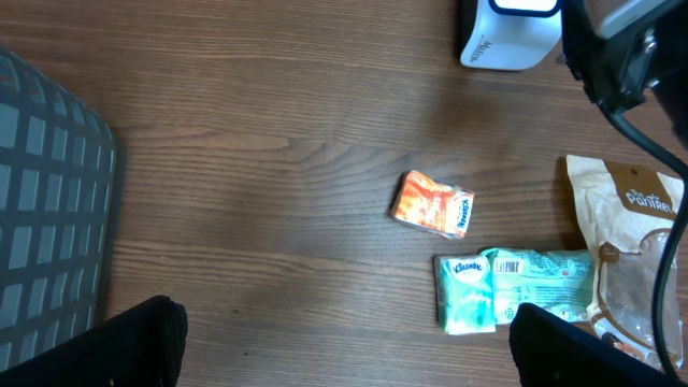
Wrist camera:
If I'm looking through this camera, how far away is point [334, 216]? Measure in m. 0.373 meters
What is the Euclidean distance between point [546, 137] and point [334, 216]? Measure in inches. 10.2 inches
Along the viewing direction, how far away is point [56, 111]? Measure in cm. 24.1 centimeters
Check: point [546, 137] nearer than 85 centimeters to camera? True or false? True
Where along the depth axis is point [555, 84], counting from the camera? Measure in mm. 403 millimeters
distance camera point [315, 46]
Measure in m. 0.388 meters
